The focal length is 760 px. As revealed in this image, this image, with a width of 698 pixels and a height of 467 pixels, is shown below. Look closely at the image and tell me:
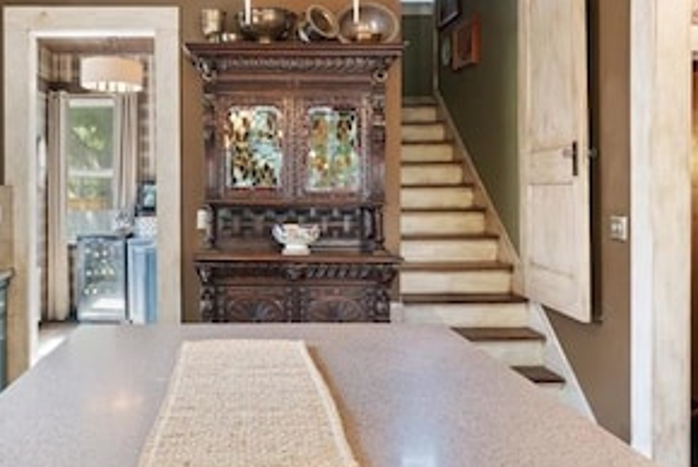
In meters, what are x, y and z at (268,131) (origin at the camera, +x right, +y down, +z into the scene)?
(-0.46, -0.57, 4.26)

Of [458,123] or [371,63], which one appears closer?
[371,63]

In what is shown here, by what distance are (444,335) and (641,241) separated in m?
1.61

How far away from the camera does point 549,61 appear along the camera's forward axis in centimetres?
428

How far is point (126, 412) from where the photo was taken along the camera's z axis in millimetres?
1449

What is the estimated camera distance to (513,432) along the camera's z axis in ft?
4.79

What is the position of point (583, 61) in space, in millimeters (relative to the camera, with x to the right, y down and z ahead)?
(1064, -809, 3906)

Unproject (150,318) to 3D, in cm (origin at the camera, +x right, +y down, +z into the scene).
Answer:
(-187, 81, 699)

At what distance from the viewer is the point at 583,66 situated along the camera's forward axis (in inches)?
154

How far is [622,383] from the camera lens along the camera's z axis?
12.8 feet

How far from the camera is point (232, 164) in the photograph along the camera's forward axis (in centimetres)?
424

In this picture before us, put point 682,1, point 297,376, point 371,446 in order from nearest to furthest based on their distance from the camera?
1. point 371,446
2. point 297,376
3. point 682,1

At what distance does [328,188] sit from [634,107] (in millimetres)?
1516

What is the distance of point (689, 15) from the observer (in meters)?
3.57

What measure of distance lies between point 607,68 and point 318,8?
1.49 meters

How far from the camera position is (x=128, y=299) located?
23.0 ft

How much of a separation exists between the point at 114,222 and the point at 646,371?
497cm

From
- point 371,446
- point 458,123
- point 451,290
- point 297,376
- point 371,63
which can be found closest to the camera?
point 371,446

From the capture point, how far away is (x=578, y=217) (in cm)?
402

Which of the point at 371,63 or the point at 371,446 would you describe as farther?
the point at 371,63

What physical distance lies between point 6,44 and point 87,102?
299cm

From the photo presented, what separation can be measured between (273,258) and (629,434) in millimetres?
1838

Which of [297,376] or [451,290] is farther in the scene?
[451,290]
